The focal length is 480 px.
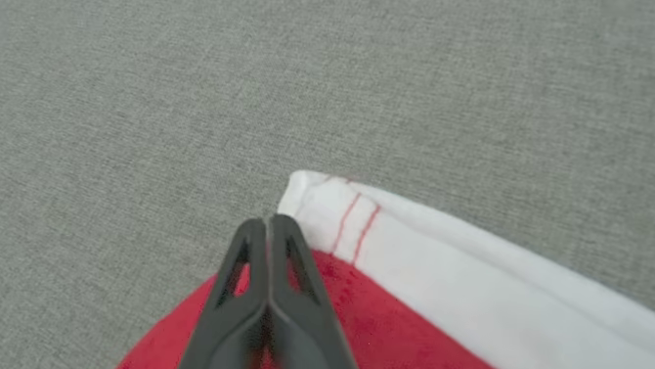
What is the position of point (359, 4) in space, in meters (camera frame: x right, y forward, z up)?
(0.012, 0.205, 0.075)

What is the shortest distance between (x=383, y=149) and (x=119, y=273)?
4.02 inches

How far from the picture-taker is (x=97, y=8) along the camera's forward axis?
0.820 ft

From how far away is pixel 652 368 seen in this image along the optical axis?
0.371 feet

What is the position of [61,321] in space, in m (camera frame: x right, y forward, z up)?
(-0.095, 0.159, -0.049)

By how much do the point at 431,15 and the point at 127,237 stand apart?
144 mm

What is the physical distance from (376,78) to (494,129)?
46 millimetres

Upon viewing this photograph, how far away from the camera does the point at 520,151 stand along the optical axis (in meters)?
0.155

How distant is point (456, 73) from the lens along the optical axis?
175mm

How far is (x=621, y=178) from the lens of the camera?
145 millimetres

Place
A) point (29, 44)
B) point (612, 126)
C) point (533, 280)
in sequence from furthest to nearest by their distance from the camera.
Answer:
point (29, 44), point (612, 126), point (533, 280)

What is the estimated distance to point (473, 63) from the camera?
0.176 m

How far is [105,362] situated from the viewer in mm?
148

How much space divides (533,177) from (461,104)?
0.113 ft

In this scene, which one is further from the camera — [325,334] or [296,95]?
[296,95]

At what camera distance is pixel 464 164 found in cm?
15.6

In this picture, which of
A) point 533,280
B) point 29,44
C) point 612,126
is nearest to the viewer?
point 533,280

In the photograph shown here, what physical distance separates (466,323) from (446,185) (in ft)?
0.152

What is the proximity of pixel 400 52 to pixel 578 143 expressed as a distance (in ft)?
0.224

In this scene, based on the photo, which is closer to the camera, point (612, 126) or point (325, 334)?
point (325, 334)

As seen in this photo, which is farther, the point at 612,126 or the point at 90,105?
the point at 90,105

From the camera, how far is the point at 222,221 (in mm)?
164

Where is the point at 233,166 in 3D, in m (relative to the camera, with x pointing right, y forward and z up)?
(-0.035, 0.175, 0.007)
